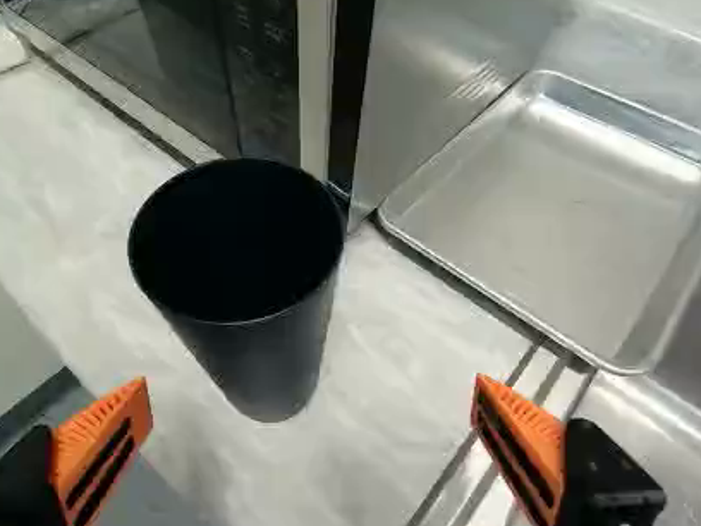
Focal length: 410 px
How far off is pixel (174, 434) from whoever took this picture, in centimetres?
27.0 centimetres

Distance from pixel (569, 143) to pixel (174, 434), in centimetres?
49.5 centimetres

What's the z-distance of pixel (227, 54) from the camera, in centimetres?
25.3 centimetres

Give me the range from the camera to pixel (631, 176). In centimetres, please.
46.2 centimetres

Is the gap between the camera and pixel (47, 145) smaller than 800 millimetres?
yes

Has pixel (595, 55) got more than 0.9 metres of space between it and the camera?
no

